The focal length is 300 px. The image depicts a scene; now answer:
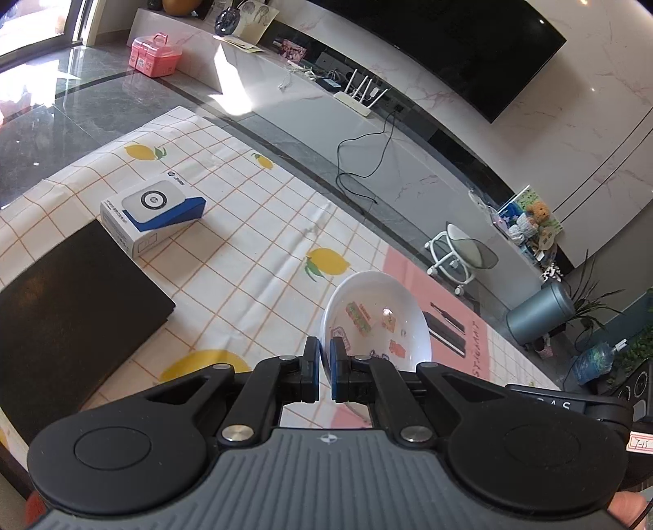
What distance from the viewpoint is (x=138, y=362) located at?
237mm

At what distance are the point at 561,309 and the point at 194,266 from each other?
173.8cm

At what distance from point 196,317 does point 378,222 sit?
3.955ft

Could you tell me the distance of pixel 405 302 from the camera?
0.192 metres

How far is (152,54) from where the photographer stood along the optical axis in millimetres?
1102

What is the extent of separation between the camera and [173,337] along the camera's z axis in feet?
0.887

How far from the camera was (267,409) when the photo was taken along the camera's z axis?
0.224 feet

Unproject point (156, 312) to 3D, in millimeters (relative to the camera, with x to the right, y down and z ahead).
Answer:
(-159, 37, 251)

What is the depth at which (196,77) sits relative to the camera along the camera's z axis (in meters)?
1.384

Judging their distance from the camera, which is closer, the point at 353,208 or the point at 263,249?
the point at 263,249

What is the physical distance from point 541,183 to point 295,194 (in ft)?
5.272

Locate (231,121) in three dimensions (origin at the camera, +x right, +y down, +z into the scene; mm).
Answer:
(-469, -741, 1309)

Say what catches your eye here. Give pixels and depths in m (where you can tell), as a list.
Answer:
- white bowl (378, 316)
- black slab (69, 318): 0.197 m
- lemon-check tablecloth (253, 261): 0.378 m

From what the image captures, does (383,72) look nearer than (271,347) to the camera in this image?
No

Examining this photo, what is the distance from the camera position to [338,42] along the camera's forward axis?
1.298 m

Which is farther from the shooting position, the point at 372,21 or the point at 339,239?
the point at 372,21

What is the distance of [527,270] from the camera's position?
4.887 feet

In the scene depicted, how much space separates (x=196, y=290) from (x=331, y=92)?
1371 millimetres
